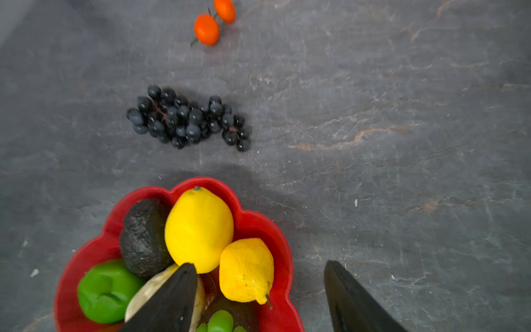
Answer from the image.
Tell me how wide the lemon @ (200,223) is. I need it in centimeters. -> Around 6.4 cm, I'd say.
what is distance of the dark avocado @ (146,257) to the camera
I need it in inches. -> I'd estimate 7.4 in.
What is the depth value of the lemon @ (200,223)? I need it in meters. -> Around 0.176 m.
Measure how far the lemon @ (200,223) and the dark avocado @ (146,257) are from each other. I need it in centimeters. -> Somewhere around 6.9 cm.
